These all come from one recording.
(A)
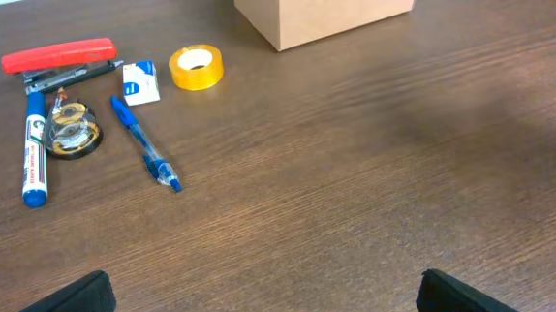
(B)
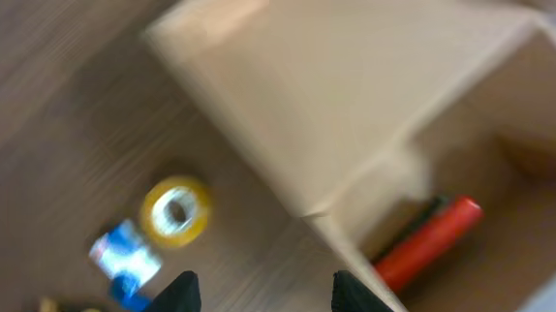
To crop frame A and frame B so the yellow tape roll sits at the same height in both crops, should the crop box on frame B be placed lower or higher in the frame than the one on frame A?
lower
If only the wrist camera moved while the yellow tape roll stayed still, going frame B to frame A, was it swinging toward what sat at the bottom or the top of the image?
the bottom
